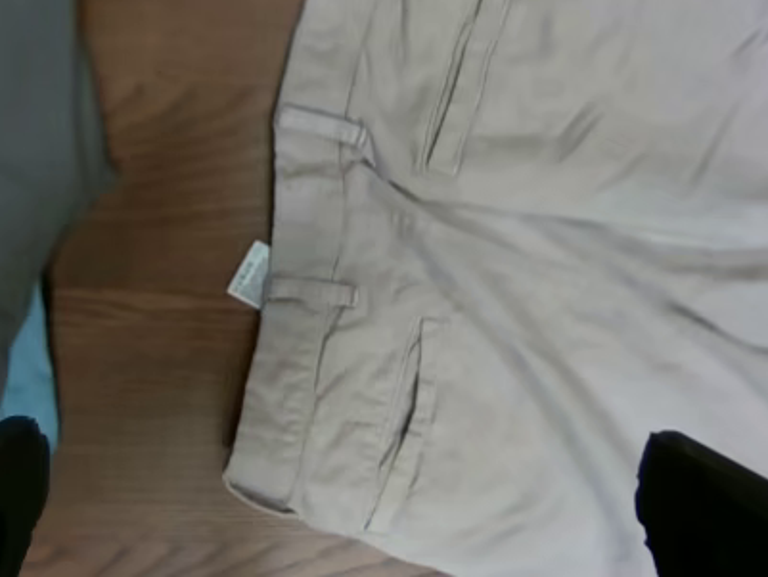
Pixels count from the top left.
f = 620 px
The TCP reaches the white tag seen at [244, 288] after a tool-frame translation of 6.3 cm to the left, 12.4 cm down and 25.5 cm forward.
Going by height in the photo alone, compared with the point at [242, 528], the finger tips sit higher.
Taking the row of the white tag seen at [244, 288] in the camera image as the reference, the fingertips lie below it.
